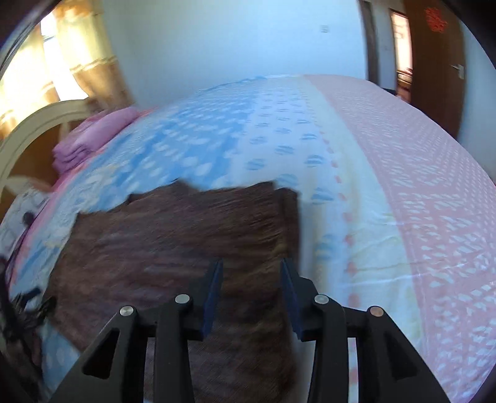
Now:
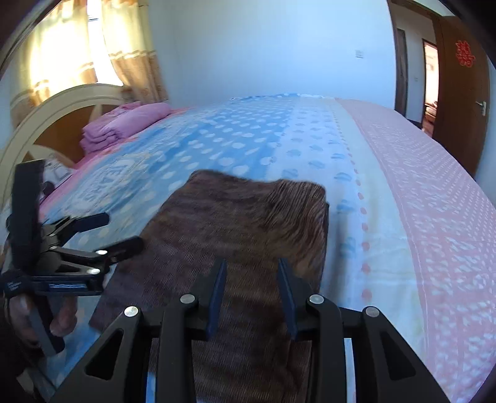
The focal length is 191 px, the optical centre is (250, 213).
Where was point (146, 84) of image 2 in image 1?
[110, 91]
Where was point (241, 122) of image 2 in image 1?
[204, 115]
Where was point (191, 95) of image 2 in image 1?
[157, 94]
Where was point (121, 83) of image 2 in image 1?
[85, 95]
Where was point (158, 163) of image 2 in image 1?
[124, 174]
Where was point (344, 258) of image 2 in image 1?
[321, 262]
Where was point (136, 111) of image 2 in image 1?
[101, 121]
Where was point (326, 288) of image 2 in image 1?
hidden
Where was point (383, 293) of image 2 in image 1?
[373, 296]
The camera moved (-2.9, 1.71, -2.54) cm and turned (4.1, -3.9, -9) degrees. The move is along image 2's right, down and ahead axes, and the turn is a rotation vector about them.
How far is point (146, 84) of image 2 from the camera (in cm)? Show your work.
Match in image 1: (110, 91)
Lens distortion: too large to triangulate
Depth by eye ≈ 123.4 cm
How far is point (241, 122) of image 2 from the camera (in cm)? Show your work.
Match in image 1: (204, 115)
Lens distortion: too large to triangulate
Depth by eye ≈ 59.8 cm
